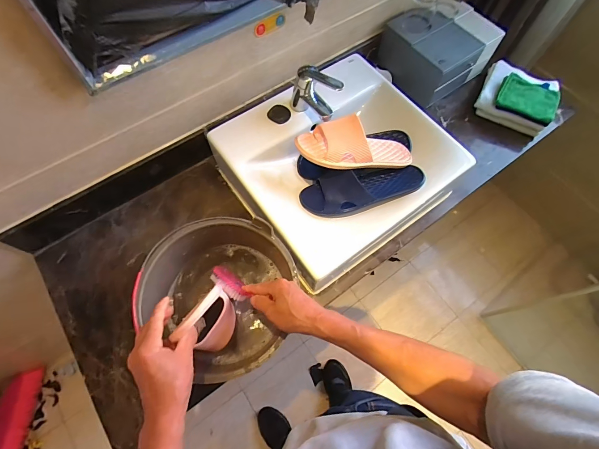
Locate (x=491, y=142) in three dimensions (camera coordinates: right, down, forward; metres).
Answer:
(0.505, -0.215, 0.835)

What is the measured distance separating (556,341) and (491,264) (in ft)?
1.192

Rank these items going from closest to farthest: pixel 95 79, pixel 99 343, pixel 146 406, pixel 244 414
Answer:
pixel 146 406 → pixel 95 79 → pixel 99 343 → pixel 244 414

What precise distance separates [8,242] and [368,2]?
1009 millimetres

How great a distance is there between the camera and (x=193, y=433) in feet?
3.932

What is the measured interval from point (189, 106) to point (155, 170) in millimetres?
192

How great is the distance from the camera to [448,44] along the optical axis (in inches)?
30.99

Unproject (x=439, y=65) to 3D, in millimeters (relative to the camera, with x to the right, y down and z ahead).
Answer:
(336, -382, 764)

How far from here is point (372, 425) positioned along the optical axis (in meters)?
0.385

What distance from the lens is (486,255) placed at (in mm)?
1429

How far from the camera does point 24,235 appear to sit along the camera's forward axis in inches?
28.24

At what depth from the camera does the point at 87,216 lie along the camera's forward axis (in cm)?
77.6

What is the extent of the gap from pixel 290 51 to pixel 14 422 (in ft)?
5.431

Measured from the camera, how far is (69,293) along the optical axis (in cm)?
73.5

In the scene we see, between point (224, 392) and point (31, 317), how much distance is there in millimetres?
811

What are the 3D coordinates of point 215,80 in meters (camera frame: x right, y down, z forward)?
(-0.186, -0.319, 0.702)

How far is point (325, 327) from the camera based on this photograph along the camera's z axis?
43.9 cm

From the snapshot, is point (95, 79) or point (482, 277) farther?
point (482, 277)

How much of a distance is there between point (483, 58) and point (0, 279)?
1.689 m

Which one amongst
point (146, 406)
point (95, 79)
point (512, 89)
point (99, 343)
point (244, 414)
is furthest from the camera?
point (244, 414)

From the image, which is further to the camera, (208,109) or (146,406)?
(208,109)

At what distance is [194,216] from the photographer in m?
0.804

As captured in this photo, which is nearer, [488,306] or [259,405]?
[259,405]
